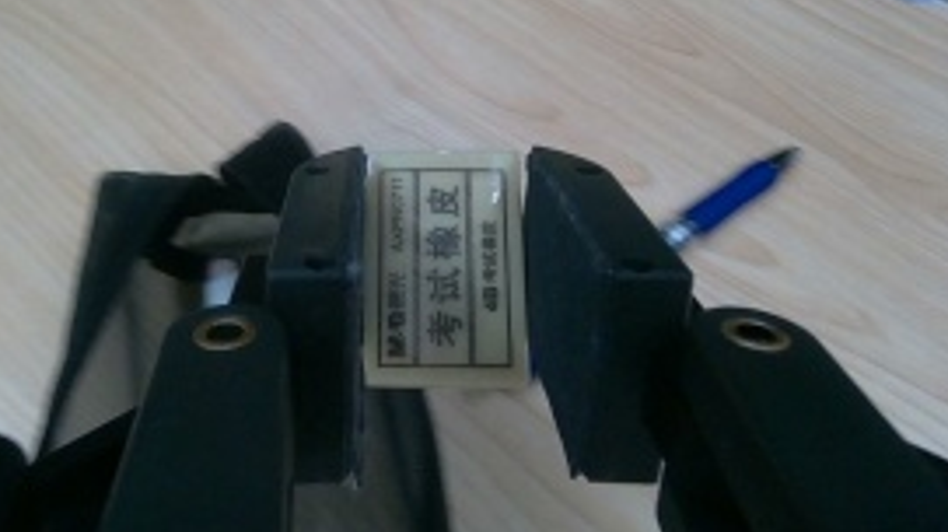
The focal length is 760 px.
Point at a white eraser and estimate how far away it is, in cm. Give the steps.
Position in the image: (442, 271)
Edge pixels: (444, 155), (444, 386)
Apparent span = 386 - 155 = 231 px
Actual span ≈ 3.3 cm
Distance = focal length · actual span / apparent span = 760 · 3.3 / 231 = 10.9 cm
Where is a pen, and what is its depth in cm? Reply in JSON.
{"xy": [729, 190], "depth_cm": 26.5}
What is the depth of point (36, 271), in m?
0.278
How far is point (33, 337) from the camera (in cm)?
26.6
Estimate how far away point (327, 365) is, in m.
0.077
